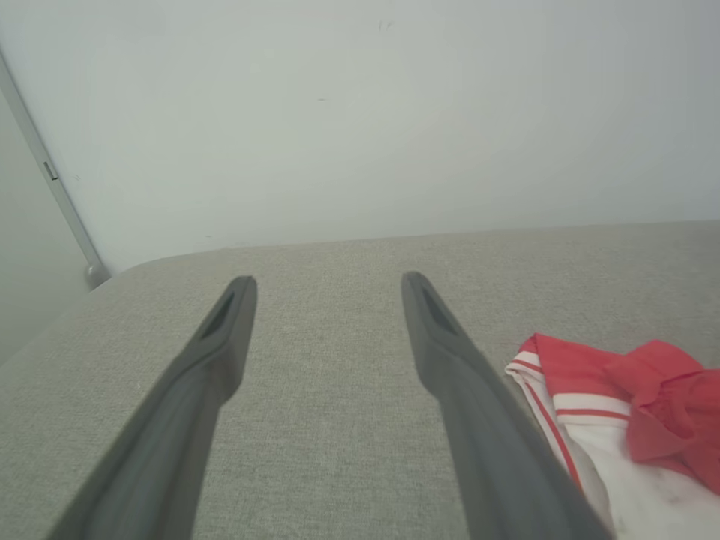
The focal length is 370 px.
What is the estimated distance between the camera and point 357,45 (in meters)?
0.545

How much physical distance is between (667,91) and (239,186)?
2.359ft

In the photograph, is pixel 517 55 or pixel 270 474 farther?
pixel 517 55

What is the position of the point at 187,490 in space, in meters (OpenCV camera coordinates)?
(-0.031, 0.040, 0.065)

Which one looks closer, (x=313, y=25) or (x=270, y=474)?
(x=270, y=474)

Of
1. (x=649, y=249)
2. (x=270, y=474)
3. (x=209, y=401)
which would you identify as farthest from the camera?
(x=649, y=249)

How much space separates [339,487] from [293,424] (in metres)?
0.052

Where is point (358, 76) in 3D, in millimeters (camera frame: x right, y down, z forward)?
(-1, -308, 569)

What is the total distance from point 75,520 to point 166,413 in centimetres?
2.0

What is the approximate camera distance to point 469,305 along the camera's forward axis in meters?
0.328

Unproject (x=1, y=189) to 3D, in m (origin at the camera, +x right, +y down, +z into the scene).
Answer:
(-0.639, -0.143, 0.603)

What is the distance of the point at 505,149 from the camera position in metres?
0.606

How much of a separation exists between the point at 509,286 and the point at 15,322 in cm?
82.8

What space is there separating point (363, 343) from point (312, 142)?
445 millimetres

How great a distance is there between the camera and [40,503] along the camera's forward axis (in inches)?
8.40

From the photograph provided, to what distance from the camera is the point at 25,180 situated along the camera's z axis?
2.124ft

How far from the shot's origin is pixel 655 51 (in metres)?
0.513

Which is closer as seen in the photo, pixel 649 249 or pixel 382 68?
pixel 649 249

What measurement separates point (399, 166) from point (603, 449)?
0.523 metres

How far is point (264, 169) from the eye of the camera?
66.7 cm

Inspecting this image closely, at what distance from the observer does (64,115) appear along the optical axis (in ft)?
2.121

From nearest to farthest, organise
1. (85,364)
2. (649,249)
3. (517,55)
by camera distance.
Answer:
(85,364) < (649,249) < (517,55)

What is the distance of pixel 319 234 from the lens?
72.5cm
